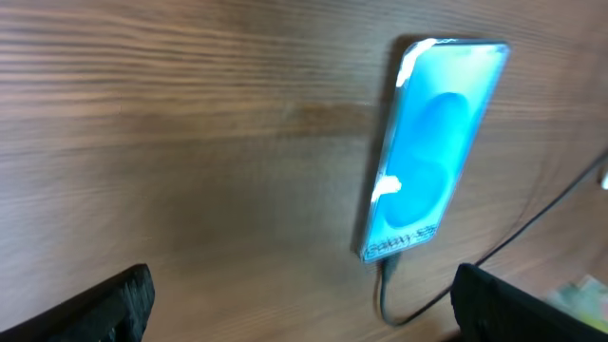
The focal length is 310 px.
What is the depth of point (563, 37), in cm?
19.6
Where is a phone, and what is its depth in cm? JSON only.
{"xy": [450, 70], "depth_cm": 15.3}
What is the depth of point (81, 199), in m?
0.111
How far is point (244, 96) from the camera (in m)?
0.119
